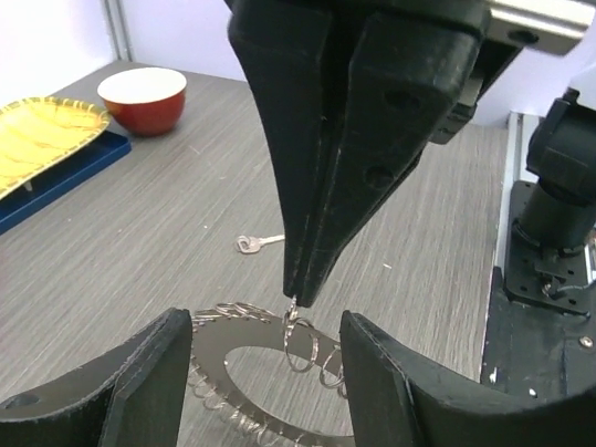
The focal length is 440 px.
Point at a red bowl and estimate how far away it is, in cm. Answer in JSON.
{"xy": [157, 100], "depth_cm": 54.8}
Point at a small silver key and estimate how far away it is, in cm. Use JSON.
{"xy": [248, 243], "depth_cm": 44.5}
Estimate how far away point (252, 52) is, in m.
0.094
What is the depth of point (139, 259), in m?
0.430
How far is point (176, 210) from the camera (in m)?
0.487
